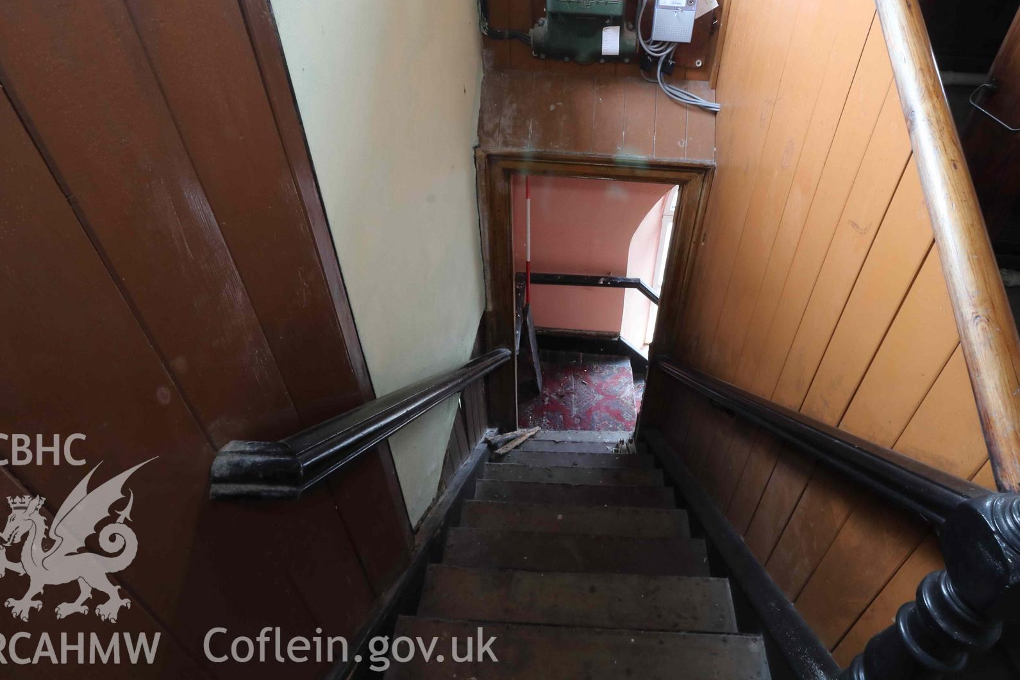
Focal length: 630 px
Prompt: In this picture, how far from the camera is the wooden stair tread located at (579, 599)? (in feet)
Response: 5 ft

